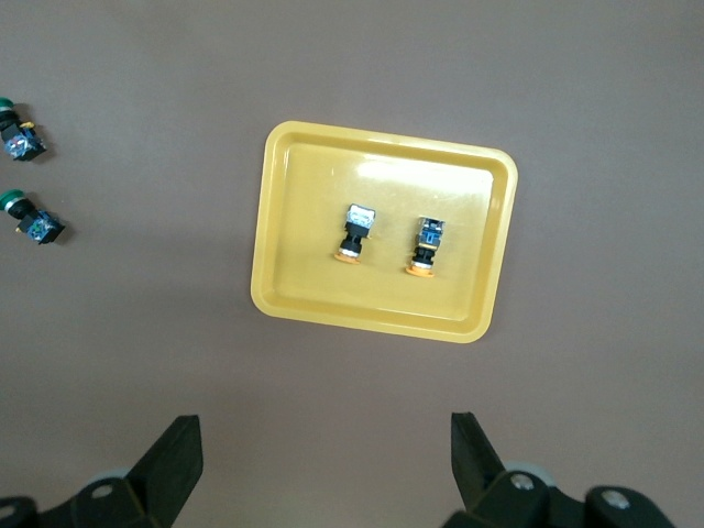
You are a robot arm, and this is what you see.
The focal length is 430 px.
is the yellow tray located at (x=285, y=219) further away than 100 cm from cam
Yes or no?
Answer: no
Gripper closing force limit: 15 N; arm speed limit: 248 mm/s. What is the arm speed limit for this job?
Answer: 248 mm/s
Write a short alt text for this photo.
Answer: A robot gripper's view of a grey surface with a yellow tray and several small figure-like objects.
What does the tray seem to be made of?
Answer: Glossy plastic
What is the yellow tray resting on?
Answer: A plain grey surface
